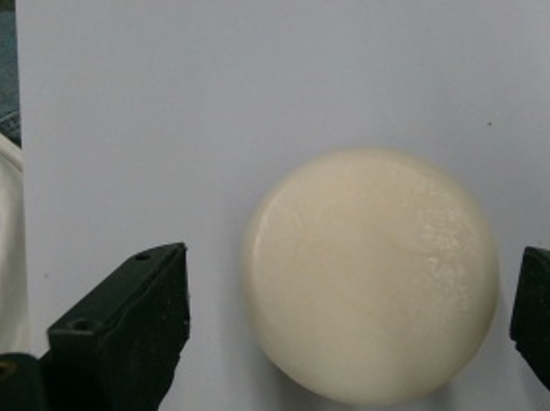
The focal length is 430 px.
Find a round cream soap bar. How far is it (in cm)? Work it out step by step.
Pixel: (370, 274)
Opposite edges: (340, 151), (402, 400)
Size in the image = sqrt((402 - 340)**2 + (400 - 151)**2) = 257 px
Real size ~ 6.0 cm
Depth = focal length * real size / size in the image = 430 * 6.0 / 257 = 10.0 cm
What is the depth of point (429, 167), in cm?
10.7
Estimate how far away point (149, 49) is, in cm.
15.4
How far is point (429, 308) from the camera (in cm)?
9.6
